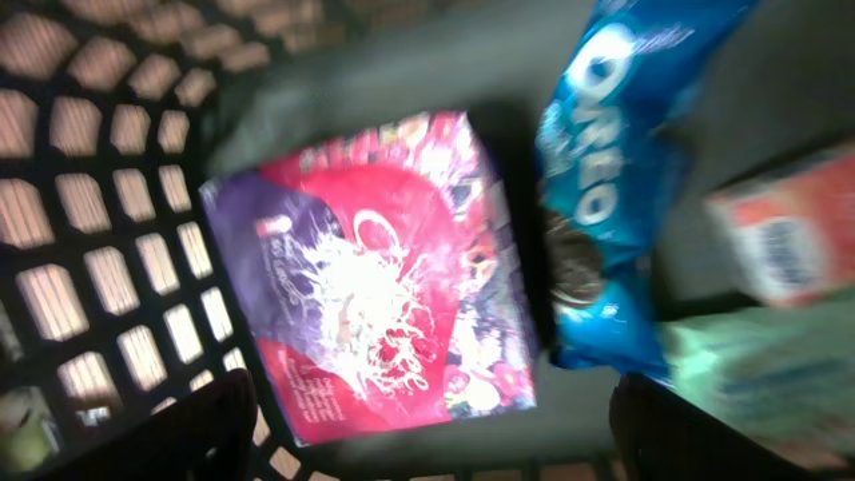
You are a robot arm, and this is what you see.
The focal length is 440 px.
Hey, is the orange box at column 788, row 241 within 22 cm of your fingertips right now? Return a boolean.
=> True
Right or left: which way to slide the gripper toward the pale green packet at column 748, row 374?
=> right
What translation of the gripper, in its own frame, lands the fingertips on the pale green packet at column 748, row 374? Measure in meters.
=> 0.140 right; 0.063 down; 0.073 forward
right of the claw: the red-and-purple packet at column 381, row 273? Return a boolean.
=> False
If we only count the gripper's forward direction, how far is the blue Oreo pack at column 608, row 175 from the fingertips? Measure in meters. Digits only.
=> 0.099
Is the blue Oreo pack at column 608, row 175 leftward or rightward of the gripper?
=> right
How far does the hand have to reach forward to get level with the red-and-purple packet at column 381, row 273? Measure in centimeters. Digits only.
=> 7.5
